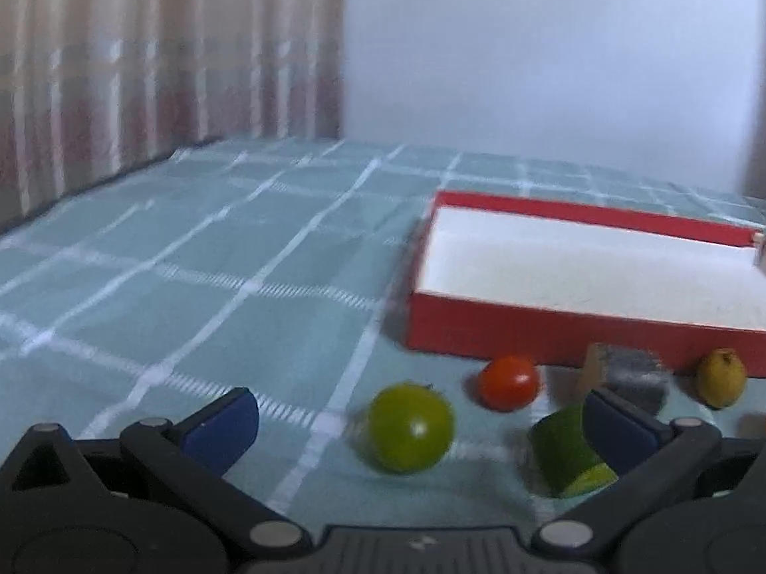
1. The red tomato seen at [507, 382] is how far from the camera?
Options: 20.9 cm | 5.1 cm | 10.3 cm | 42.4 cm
20.9 cm
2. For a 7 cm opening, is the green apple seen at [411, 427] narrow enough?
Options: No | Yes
Yes
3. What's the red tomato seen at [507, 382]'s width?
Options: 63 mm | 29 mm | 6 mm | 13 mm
29 mm
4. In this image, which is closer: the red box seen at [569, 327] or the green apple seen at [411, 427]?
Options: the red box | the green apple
the green apple
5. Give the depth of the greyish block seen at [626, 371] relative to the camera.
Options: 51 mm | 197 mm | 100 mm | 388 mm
197 mm
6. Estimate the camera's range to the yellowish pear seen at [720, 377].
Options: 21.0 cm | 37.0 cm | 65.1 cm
21.0 cm
